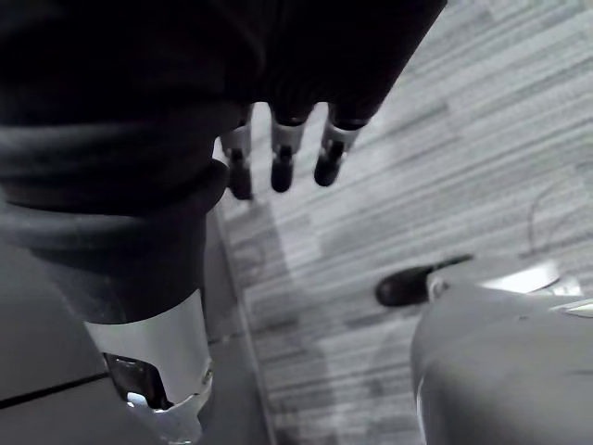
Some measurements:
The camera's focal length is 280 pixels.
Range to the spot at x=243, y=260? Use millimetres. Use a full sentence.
The camera is separated from the spot at x=243, y=260 by 732mm.
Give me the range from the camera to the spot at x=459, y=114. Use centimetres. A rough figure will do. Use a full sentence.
The depth of the spot at x=459, y=114 is 56cm.
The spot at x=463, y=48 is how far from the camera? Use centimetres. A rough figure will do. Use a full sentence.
The spot at x=463, y=48 appears at a camera distance of 57cm.
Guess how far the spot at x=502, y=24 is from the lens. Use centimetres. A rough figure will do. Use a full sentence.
The spot at x=502, y=24 is at a depth of 54cm.
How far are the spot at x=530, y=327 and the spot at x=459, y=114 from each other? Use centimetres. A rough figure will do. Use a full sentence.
Between the spot at x=530, y=327 and the spot at x=459, y=114, the distance is 56cm.
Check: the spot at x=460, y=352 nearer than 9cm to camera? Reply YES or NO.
NO.
